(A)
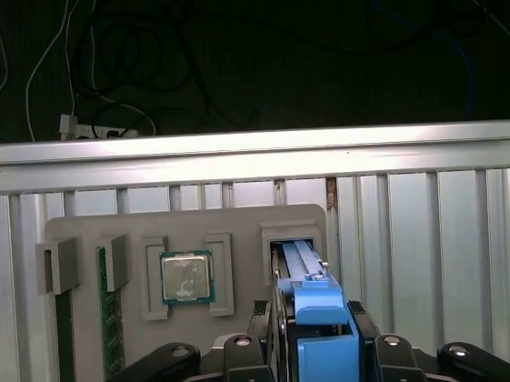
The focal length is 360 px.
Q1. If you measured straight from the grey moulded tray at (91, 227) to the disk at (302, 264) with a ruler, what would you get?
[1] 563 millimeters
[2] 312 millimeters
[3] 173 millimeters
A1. 3

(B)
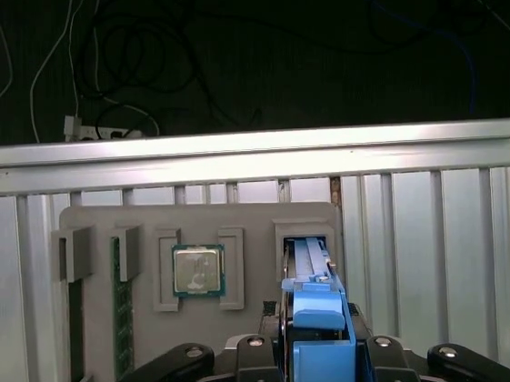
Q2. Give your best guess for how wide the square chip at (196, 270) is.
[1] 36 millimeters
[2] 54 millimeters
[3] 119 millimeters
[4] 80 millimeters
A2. 1

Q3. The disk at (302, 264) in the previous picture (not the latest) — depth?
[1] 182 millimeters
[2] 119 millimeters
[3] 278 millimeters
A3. 1

